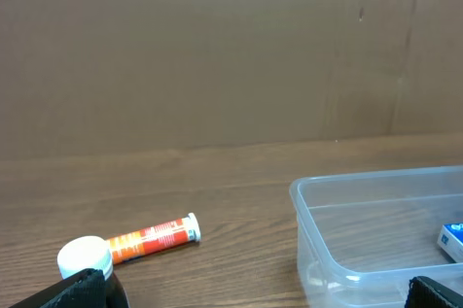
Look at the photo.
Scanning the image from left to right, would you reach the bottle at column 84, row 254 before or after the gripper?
before
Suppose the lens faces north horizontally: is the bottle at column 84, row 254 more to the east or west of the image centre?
west
